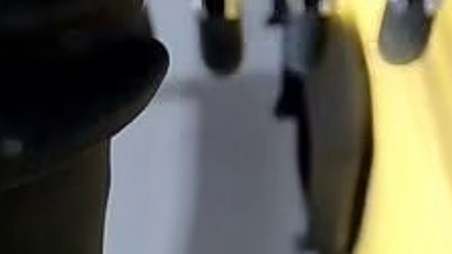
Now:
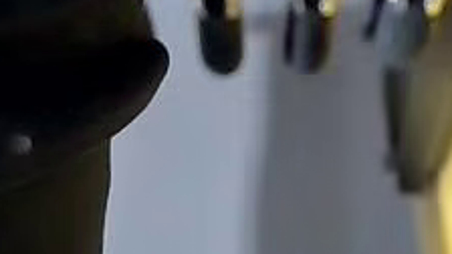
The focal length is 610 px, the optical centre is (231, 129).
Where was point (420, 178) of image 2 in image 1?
out of view
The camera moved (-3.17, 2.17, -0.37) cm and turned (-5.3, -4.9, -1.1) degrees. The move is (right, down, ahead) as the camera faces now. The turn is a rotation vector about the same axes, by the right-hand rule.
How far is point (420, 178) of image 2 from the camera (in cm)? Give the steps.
Same point in image 1: out of view, so can't triangulate
Depth ≈ 58.8 cm
